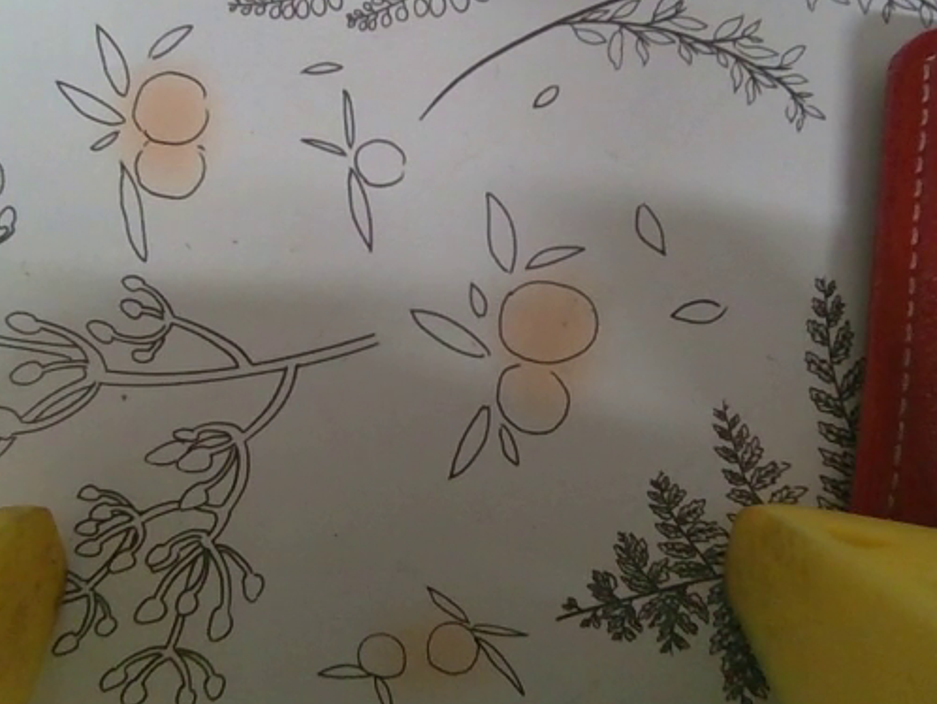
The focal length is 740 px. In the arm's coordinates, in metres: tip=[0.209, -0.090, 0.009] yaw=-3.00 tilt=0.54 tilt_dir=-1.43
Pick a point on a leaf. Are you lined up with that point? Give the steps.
Leaf: at (473, 439)
Where the gripper would land: (425, 533)
Error right in the picture ≈ 0.007 m
Error up in the picture ≈ 0.011 m
Picture right, in the arm's axes = (cos(yaw), sin(yaw)) = (cos(-3.00), sin(-3.00)) = (-0.990, -0.141)
Picture up, in the arm's axes = (-sin(yaw), cos(yaw)) = (0.141, -0.990)
Move = error right × picture right + error up × picture up = 0.007 × (-0.990, -0.141) + 0.011 × (0.141, -0.990) = (-0.005, -0.012) m
New position = tip + move = (0.209, -0.090) + (-0.005, -0.012) = (0.204, -0.102) m
Length of the move = √((-0.005)² + (-0.012)²) = 0.013 m
Lined up (within 0.02 m)? 0.013 < 0.02, so yes
